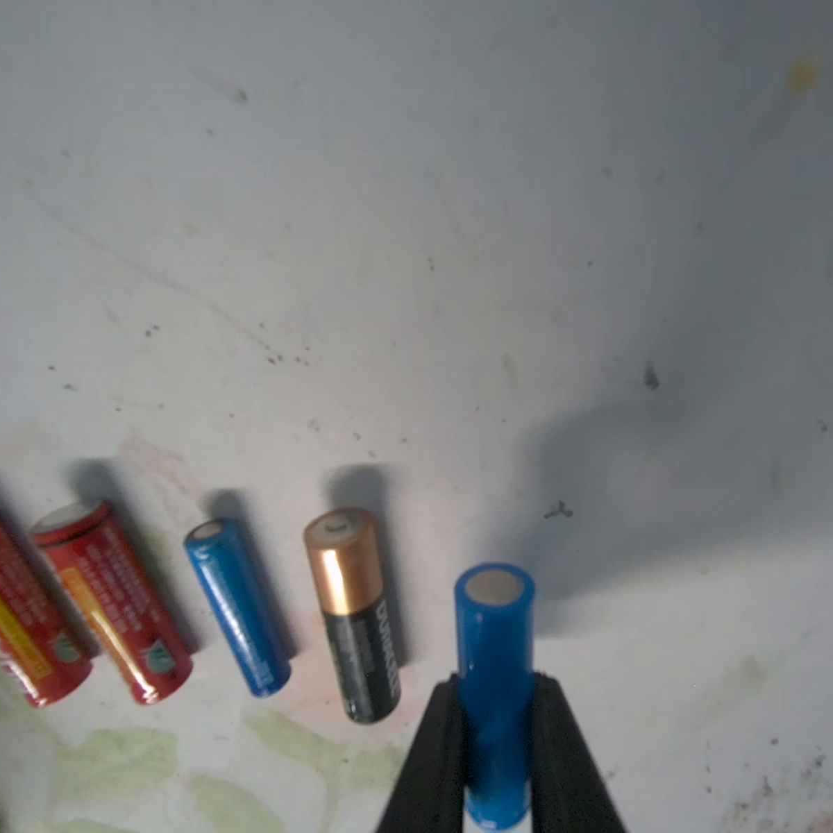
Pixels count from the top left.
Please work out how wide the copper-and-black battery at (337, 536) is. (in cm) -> 1.3
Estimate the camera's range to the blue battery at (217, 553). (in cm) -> 10.0
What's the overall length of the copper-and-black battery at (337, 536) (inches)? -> 2.0
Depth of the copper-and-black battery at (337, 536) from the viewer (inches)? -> 3.7
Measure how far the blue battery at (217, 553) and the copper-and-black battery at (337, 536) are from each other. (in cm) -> 2.9
